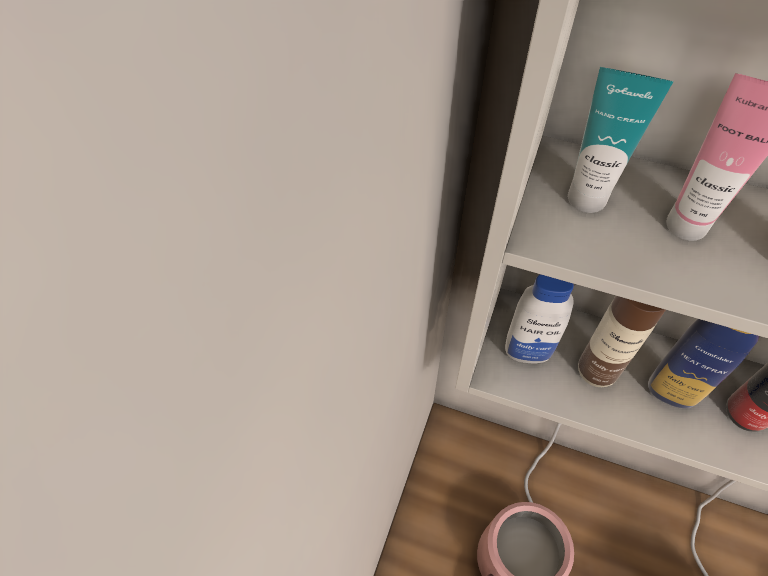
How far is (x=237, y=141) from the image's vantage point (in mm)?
163

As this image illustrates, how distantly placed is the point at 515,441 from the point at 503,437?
23 mm

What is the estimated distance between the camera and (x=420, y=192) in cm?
43.3

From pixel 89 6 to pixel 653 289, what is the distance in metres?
0.467

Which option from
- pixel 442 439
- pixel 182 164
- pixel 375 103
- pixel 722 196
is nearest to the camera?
pixel 182 164

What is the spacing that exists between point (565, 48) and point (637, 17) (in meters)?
0.056

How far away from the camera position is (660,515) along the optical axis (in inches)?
41.66

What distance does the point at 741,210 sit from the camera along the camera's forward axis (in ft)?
1.741

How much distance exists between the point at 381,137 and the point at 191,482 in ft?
0.585

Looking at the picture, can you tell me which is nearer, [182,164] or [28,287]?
[28,287]

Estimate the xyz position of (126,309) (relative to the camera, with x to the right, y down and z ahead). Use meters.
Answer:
(-0.058, 0.005, 0.137)

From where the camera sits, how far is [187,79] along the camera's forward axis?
0.134 m

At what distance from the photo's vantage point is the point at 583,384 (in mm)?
723

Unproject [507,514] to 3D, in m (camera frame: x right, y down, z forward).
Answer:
(0.195, 0.357, 0.961)

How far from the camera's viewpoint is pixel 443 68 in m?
0.386

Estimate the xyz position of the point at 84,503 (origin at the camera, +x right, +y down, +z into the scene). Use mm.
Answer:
(-71, 51, 143)

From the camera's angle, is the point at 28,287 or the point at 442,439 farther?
the point at 442,439

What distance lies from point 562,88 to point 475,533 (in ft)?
2.563

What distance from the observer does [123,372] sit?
14.3 cm

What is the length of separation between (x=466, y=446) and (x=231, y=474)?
0.948m

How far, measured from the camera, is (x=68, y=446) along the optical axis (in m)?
0.131

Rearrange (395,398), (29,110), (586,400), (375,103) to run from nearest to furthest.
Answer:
(29,110)
(375,103)
(395,398)
(586,400)

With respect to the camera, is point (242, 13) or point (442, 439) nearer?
point (242, 13)
